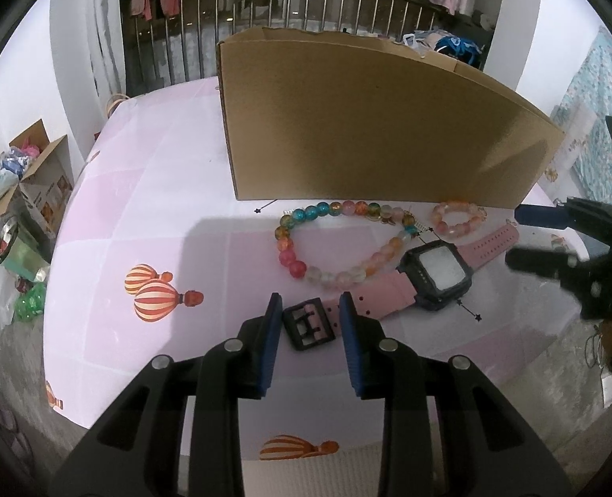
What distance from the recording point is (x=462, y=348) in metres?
0.119

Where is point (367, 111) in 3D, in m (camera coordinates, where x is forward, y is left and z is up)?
(0.123, -0.036, 0.080)

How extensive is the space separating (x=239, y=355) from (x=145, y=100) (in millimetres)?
524

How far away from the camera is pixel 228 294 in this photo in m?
0.135

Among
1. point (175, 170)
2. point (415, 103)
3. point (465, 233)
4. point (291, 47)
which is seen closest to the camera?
point (291, 47)

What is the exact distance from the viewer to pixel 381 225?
0.571ft

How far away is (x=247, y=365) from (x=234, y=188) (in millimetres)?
131

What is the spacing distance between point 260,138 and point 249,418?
0.156 meters

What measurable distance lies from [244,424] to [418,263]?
13.2 centimetres

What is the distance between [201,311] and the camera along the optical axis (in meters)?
0.127

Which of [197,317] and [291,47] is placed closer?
[291,47]

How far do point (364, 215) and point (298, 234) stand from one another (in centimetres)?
5.3

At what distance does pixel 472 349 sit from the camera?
4.66 inches

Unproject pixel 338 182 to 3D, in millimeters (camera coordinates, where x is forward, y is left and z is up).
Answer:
(171, -23, 48)

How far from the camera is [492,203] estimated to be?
7.71 inches

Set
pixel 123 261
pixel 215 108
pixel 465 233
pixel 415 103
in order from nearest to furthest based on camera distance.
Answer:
1. pixel 415 103
2. pixel 123 261
3. pixel 465 233
4. pixel 215 108

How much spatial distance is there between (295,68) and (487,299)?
19.4cm

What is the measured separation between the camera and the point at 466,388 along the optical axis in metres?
0.052

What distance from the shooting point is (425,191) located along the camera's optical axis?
182 millimetres

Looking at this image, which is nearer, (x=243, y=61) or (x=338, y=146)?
(x=243, y=61)

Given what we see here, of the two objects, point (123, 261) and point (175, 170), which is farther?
point (175, 170)

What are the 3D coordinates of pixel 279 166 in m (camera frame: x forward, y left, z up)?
(0.155, 0.018, 0.055)

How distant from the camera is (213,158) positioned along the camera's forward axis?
0.213m
